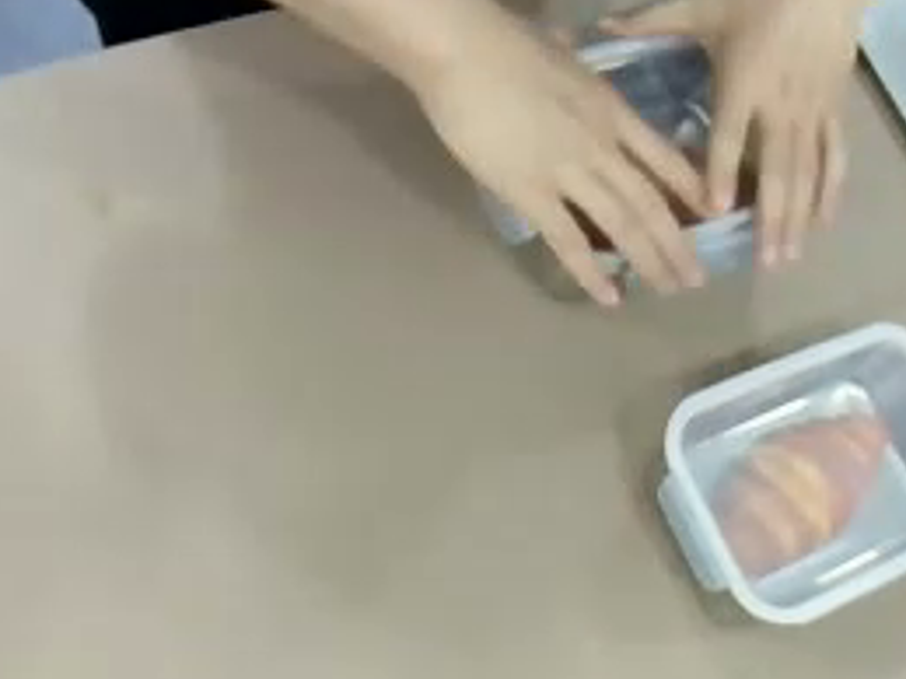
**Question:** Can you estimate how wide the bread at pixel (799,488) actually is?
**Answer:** A grasp on the bread at pixel (799,488) requires a jaw opening of about 0.064 meters.

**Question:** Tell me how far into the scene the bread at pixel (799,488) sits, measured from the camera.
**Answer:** The distance from the camera to the bread at pixel (799,488) is 0.677 meters.

